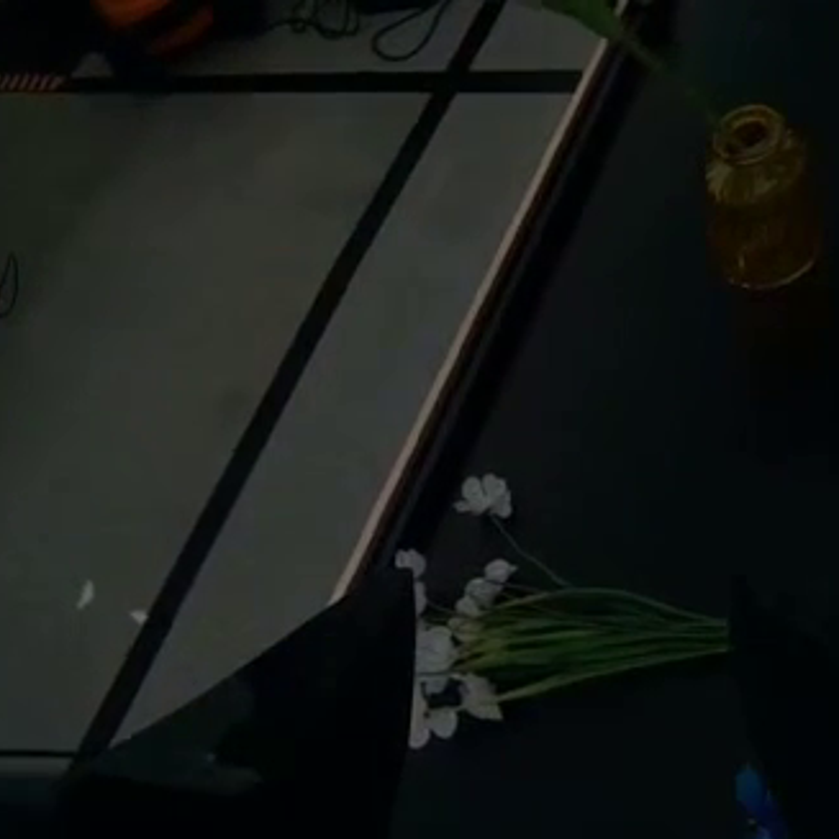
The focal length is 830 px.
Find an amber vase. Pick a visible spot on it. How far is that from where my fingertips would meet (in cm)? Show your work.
Where the fingertips would meet: at (582, 615), depth ≈ 11.0 cm
Amber vase: at (765, 216), depth ≈ 44.0 cm
Forward = object depth - fingertip depth = 44.0 - 11.0 = 33.0 cm
Right of the fingertips ≈ 12.8 cm
Down from the fingertips ≈ -15.3 cm
Straight-line distance = sqrt(forward^2 + right^2 + down^2) = sqrt(33.0^2 + 12.8^2 + (-15.3)^2) = 38.6 cm
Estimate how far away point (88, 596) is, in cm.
171.8
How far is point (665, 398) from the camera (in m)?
0.479
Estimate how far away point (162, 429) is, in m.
1.870
